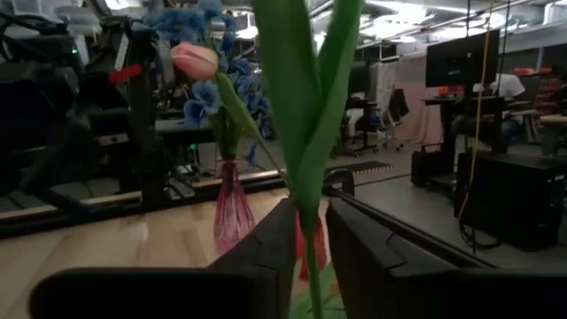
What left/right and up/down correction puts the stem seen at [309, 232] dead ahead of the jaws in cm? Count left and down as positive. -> (0.1, 1.0)
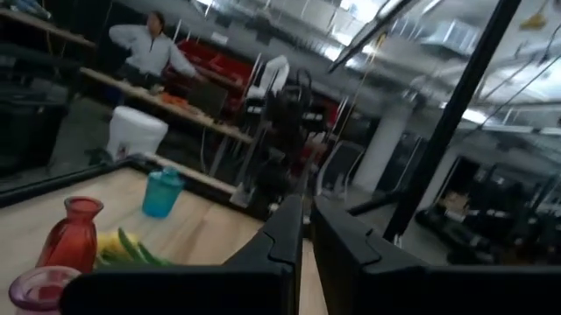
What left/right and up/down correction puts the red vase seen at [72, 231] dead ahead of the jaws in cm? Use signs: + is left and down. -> (24.3, 12.4)
